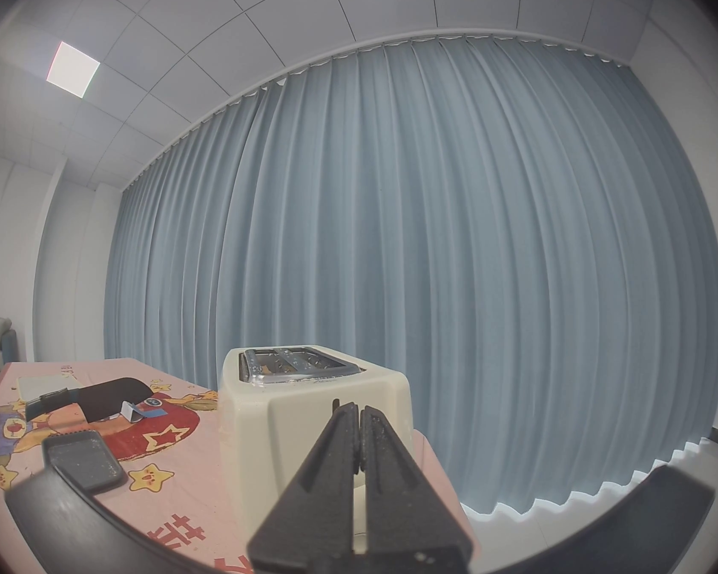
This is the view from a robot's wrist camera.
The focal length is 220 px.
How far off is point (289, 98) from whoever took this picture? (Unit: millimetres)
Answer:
1280
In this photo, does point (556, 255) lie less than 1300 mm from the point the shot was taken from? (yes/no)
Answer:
yes
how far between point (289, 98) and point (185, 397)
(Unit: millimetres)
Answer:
1861
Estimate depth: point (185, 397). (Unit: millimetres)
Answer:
414
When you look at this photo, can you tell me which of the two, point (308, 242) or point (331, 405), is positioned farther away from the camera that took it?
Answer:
point (308, 242)
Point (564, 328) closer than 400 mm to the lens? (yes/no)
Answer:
no
